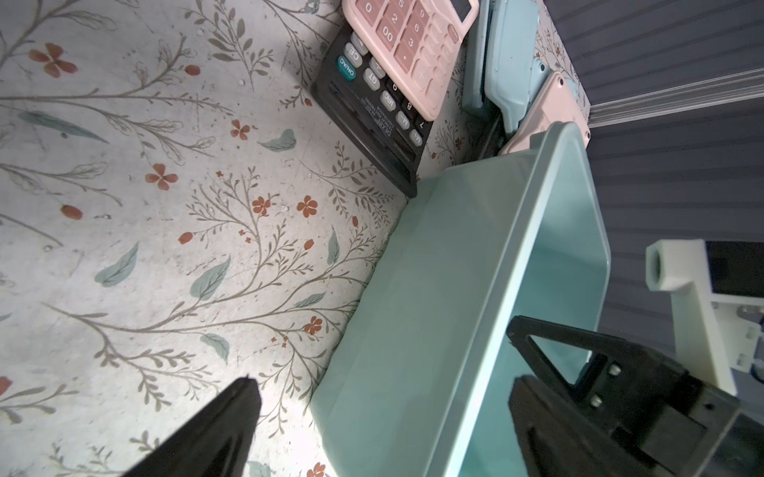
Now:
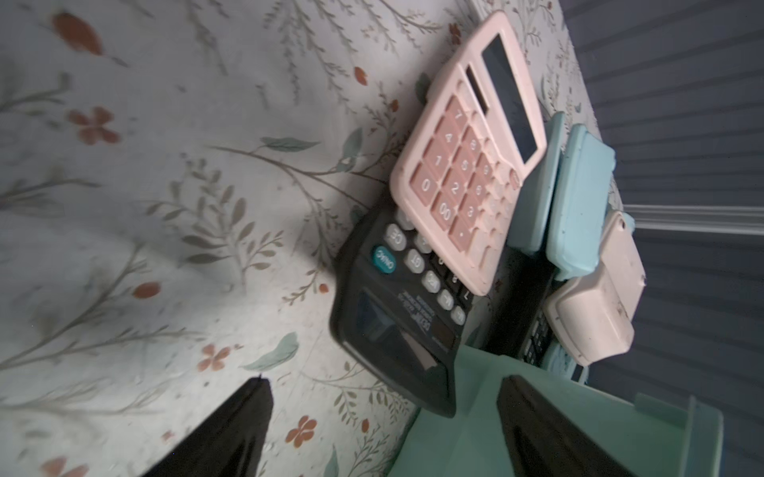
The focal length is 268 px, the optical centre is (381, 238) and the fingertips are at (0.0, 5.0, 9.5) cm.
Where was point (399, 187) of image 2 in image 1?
[348, 7]
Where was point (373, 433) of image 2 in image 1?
[362, 229]
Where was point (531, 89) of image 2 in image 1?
out of view
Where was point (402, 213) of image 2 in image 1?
[356, 36]
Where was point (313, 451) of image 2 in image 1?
[318, 224]
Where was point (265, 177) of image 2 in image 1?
[255, 7]
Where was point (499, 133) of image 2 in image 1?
out of view
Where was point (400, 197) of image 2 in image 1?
[351, 17]
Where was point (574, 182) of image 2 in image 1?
[502, 29]
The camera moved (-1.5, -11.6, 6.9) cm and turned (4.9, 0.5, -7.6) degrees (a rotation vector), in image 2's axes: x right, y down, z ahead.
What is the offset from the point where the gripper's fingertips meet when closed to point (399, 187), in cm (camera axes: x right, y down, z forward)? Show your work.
Match in image 1: (348, 7)
Lens distortion: small, but non-square pixels can throw off triangulation
Depth ≈ 13.5 cm
Right of the camera ≈ 0.9 cm
Down from the camera ≈ -2.4 cm
From the fingertips = (right, down, depth) - fingertips = (0.9, -2.4, 13.5) - (0.0, 5.0, 9.5) = (0.9, -7.4, 4.0) cm
Between the fingers? no
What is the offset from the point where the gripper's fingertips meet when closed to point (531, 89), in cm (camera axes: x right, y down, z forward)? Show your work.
Match in image 1: out of view, so can't triangulate
Depth ≈ 19.9 cm
Right of the camera ≈ 11.2 cm
Down from the camera ≈ -10.3 cm
From the fingertips = (right, down, depth) - fingertips = (11.2, -10.3, 19.9) - (0.0, 5.0, 9.5) = (11.2, -15.3, 10.4) cm
Between the fingers? no
